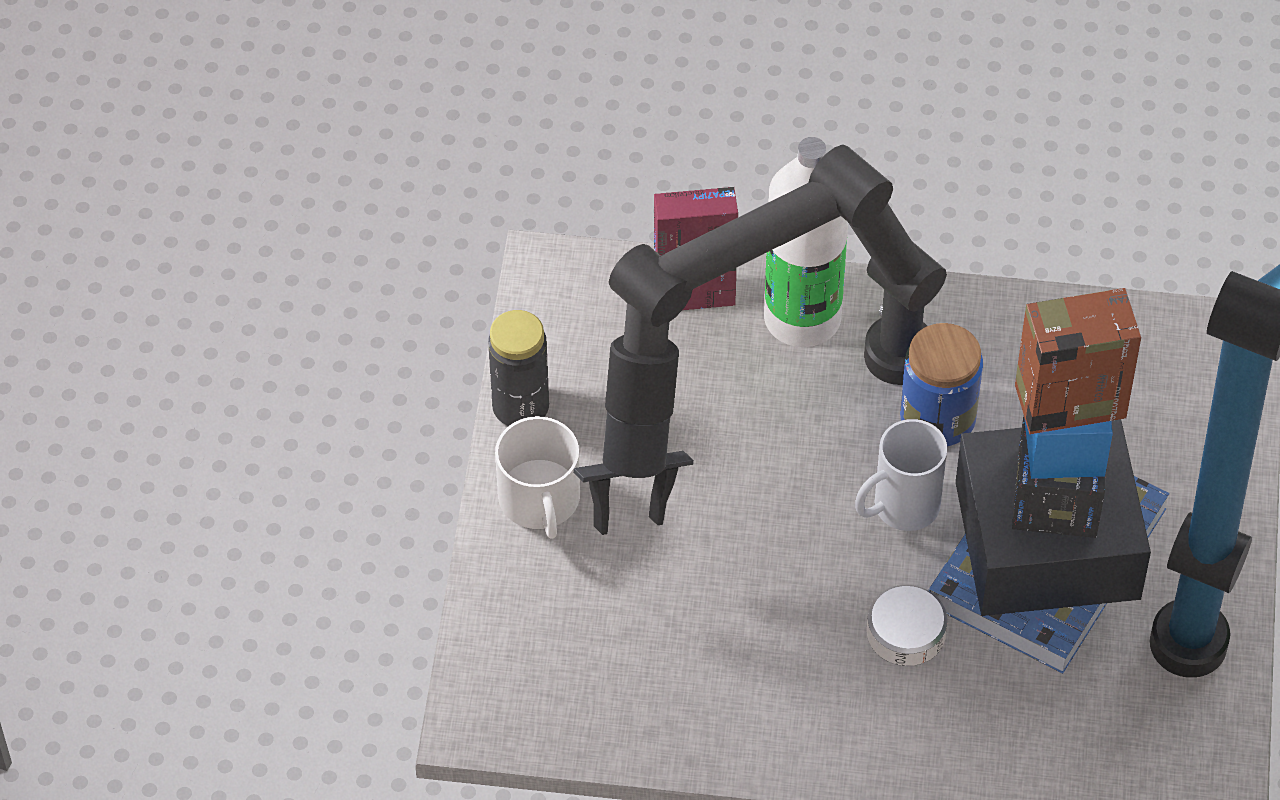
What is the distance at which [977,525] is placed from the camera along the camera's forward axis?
4.051 meters

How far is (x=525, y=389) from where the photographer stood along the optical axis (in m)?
4.195

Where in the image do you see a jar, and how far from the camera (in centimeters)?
(518, 367), 415.7 centimeters

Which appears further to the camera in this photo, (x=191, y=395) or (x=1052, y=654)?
(x=191, y=395)

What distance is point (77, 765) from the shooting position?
16.540 ft

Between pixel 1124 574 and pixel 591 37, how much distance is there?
1911 mm

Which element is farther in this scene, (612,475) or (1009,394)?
(1009,394)

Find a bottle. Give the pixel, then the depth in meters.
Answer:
(805, 266), 4.194 meters

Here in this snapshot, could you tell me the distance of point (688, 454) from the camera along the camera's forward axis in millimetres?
4244

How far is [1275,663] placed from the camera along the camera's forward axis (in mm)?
5122

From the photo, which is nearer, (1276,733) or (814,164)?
(814,164)

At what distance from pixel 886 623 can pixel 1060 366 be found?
421mm

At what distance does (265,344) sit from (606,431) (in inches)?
58.19

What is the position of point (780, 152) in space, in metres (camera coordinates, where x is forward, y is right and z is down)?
(5.600, 0.205, -0.361)

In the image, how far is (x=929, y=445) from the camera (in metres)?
4.160

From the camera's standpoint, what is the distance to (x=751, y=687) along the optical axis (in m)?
4.080

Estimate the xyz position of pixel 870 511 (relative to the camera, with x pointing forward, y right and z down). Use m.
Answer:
(4.163, 0.250, 0.121)

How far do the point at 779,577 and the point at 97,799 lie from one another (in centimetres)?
125.9

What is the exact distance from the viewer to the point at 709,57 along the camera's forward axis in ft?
18.696
